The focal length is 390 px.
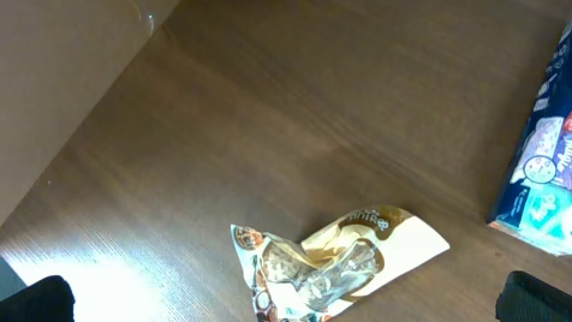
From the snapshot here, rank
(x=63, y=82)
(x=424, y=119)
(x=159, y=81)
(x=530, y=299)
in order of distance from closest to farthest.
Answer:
(x=530, y=299), (x=424, y=119), (x=63, y=82), (x=159, y=81)

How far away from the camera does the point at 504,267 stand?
1.270ft

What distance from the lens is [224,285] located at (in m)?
0.46

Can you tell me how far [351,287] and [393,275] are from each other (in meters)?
0.05

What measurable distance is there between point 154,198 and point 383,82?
13.01 inches

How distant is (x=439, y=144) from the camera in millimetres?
439

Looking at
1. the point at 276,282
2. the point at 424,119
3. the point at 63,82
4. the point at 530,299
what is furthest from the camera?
the point at 63,82

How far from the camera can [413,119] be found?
17.93 inches

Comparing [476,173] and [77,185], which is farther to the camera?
[77,185]

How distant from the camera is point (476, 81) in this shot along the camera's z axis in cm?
44.9

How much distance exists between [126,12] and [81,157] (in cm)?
21.5

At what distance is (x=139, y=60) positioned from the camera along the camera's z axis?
0.59 metres

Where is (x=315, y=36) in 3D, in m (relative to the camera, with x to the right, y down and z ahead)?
(0.040, -0.168, 0.525)

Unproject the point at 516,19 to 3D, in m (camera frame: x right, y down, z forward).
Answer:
(0.280, -0.172, 0.458)

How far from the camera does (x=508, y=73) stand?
17.38 inches

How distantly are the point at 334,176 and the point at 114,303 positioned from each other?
1.032 ft

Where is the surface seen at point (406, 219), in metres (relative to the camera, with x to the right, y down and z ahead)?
(0.121, 0.058, 0.386)

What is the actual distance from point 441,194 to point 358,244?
0.12m

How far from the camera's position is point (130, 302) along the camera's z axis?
1.597ft

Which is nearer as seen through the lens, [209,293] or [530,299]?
[530,299]

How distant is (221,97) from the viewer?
53.6 cm

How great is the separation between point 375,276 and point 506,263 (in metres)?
0.14

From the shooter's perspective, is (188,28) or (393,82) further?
(188,28)
